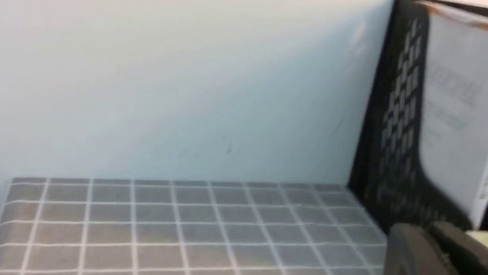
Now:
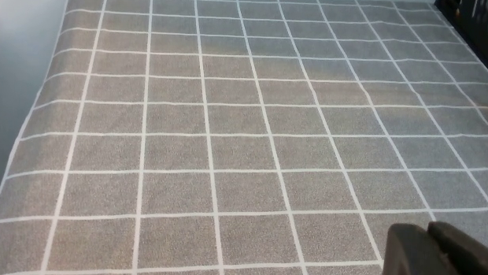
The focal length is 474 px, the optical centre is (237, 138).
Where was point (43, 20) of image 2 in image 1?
out of view
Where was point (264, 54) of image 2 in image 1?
[195, 241]
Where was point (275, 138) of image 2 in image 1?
out of view
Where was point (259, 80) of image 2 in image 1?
[190, 270]
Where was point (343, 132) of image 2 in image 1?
out of view
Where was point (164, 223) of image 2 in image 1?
out of view
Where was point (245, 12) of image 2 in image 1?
[179, 197]
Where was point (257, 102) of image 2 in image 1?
out of view
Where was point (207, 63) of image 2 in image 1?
[140, 253]
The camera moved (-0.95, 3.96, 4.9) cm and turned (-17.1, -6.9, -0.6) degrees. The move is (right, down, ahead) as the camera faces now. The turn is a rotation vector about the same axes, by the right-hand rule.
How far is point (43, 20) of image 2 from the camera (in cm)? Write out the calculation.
In image 1: out of view, so can't triangulate
Depth ≈ 57.3 cm
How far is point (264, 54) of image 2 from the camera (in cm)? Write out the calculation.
In image 1: (195, 241)
Lens distortion: small
With the camera's turn undone = (195, 241) rotated by (17.1, 6.9, 0.6) degrees = (253, 97)
Parallax in y = 97 - 54 = 43 px
Pixels from centre = 97 - 138 = -41 px
Depth = (focal length · move down - pixels from centre · move ahead) / parallax = (474 · 3.96 - (-41) · 4.9) / 43 = (1877.04 - (-200.9)) / 43 = 2077.94 / 43 = 48.3 cm
